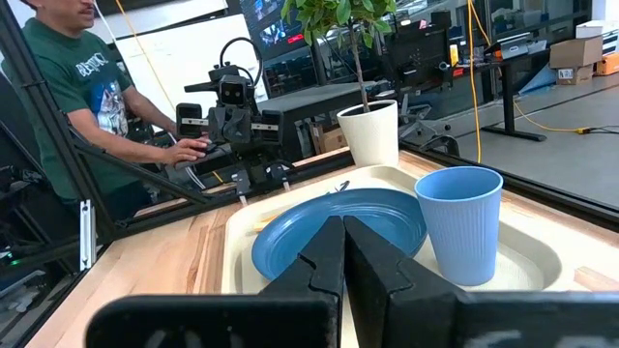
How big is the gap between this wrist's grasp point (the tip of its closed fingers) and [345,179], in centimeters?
55.3

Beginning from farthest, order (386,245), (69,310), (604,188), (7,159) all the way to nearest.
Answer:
1. (7,159)
2. (604,188)
3. (69,310)
4. (386,245)

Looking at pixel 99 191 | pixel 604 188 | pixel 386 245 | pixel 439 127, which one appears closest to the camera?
pixel 386 245

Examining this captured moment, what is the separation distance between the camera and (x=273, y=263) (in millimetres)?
428

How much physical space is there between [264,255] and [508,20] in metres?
4.824

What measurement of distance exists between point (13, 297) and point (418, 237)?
9.115 ft

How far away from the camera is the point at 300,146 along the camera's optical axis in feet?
3.847

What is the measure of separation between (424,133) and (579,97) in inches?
72.15

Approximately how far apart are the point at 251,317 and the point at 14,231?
3.193 metres

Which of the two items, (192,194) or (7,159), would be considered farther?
(7,159)

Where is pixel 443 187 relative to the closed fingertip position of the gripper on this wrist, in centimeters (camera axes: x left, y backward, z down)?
(-13.1, -23.4, -0.5)

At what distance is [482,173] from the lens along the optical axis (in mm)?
318

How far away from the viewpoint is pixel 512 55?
2.574 m

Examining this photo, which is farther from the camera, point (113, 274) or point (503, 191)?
point (113, 274)

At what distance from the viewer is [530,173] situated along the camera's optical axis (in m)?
2.255

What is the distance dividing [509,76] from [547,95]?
1.510 meters

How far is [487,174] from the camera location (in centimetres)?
31.1

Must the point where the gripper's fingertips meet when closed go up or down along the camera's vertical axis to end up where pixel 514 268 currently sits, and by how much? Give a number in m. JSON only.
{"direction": "down", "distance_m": 0.081}

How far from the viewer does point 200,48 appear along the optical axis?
3.093m

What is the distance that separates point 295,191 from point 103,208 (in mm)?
433

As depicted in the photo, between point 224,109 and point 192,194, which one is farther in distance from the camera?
point 192,194

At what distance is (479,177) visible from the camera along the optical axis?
32.0 cm

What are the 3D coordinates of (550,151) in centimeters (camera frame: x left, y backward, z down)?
(-191.6, -251.9, -19.2)

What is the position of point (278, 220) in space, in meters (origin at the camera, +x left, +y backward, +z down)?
(0.060, -0.509, 0.075)

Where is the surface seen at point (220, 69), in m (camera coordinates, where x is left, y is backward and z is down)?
(0.185, -0.605, -0.205)

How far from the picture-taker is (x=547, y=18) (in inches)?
158.55

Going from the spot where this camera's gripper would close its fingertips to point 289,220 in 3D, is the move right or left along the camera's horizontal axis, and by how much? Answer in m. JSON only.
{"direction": "left", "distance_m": 0.052}
